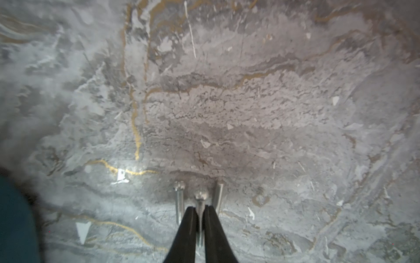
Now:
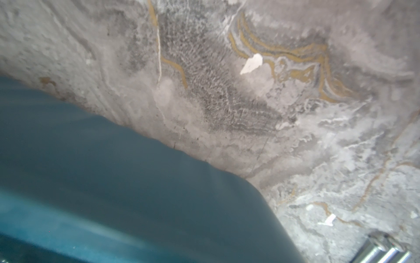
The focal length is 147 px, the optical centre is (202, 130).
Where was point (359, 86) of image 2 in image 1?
[38, 17]
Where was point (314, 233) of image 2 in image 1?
[114, 195]
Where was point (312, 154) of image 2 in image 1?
[45, 108]
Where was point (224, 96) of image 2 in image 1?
out of view
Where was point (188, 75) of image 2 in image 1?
out of view
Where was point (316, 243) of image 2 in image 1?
[124, 205]
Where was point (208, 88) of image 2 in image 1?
out of view
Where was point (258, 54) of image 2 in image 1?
out of view
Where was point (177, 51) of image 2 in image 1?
out of view
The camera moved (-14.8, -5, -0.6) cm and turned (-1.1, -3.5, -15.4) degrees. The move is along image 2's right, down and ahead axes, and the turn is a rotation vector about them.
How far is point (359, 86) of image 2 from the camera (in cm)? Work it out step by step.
Match in image 1: (38, 17)
Lens distortion: small, but non-square pixels can throw off triangulation
Estimated depth ≈ 8.2 cm
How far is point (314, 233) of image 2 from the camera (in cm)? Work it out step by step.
Match in image 1: (114, 195)
Lens distortion: small, but non-square pixels can throw off triangulation
Estimated depth ≈ 11.2 cm
